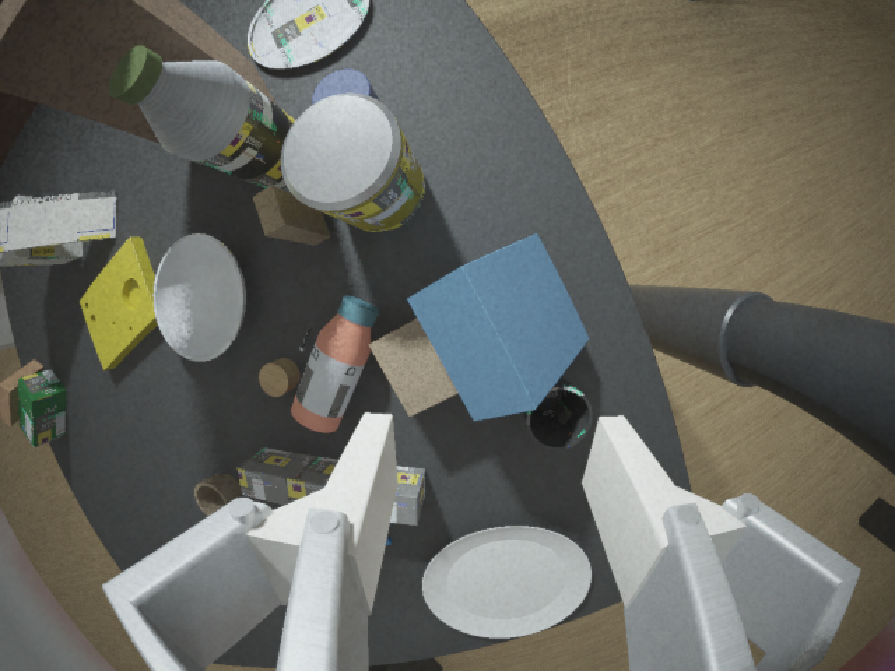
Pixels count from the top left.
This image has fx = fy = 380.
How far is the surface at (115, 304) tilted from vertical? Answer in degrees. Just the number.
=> 89
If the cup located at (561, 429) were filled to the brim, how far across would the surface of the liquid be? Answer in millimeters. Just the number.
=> 42
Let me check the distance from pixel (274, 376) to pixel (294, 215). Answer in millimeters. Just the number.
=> 139
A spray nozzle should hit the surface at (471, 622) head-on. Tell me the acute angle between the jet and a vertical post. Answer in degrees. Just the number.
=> 22
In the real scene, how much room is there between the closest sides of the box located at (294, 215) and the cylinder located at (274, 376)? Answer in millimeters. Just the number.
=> 104
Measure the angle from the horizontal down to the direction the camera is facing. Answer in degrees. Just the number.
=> 81
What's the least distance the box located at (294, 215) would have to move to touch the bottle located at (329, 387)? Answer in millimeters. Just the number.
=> 53
